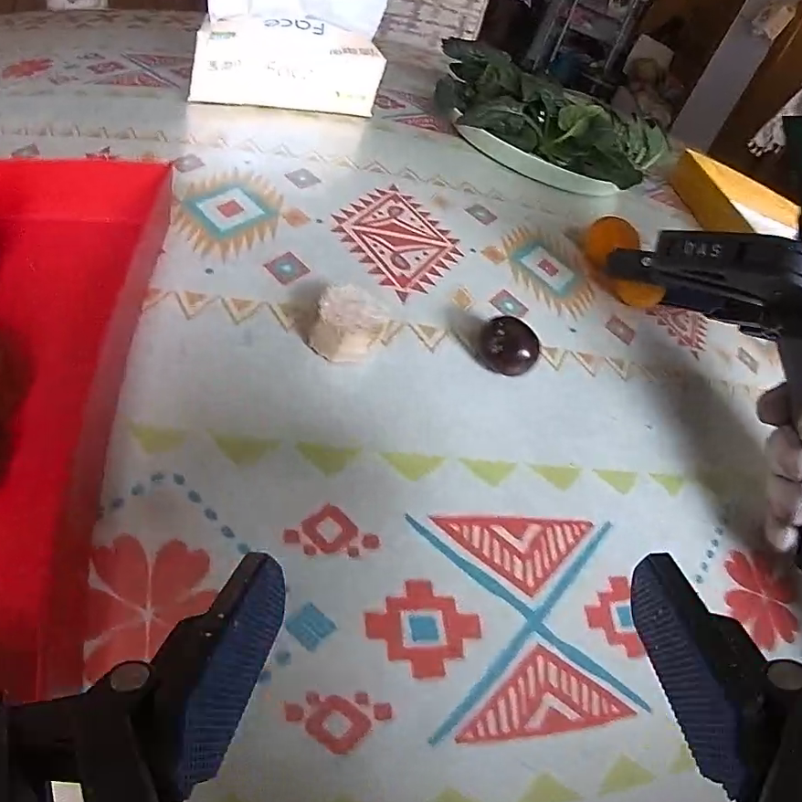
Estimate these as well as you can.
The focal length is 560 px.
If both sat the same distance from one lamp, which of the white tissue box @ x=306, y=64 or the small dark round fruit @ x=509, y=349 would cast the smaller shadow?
the small dark round fruit
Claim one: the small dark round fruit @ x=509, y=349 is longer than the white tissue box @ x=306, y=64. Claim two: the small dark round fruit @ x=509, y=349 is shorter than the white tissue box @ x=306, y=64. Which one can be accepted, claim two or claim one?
claim two
